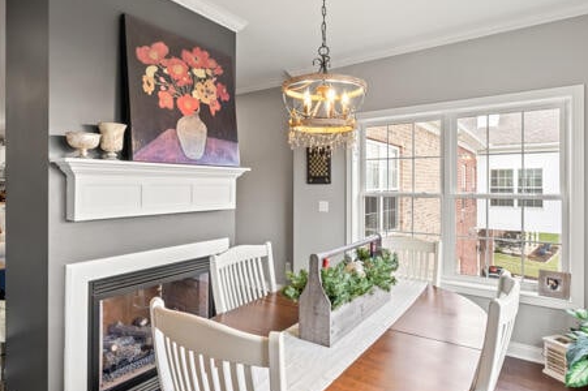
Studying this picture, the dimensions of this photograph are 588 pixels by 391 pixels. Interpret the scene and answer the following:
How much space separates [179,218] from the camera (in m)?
2.59

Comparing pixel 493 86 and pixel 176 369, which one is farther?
pixel 493 86

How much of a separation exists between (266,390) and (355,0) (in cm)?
254

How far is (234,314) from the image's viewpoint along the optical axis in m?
1.86

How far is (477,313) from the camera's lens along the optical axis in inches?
74.1

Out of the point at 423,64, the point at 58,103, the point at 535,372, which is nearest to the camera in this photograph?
the point at 58,103

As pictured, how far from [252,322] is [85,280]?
97cm

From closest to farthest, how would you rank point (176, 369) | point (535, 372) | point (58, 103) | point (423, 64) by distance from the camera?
point (176, 369) → point (58, 103) → point (535, 372) → point (423, 64)

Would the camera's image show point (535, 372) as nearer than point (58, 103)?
No

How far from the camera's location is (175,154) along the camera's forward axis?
244cm

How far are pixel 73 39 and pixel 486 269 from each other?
3.45 meters

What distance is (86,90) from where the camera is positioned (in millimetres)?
2072

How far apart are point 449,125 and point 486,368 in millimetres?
2595

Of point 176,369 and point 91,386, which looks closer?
point 176,369

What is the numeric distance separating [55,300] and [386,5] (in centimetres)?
284

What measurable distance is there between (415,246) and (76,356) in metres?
2.21

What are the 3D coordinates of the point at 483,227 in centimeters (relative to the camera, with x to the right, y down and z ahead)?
(165, 28, 324)

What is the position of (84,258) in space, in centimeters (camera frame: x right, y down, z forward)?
(-115, 35, 204)

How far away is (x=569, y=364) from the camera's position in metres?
2.30

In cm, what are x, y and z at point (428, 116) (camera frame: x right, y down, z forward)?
(124, -73, 342)

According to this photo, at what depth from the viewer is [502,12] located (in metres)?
2.78

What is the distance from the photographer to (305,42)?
3375 millimetres

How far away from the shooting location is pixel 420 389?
120 cm
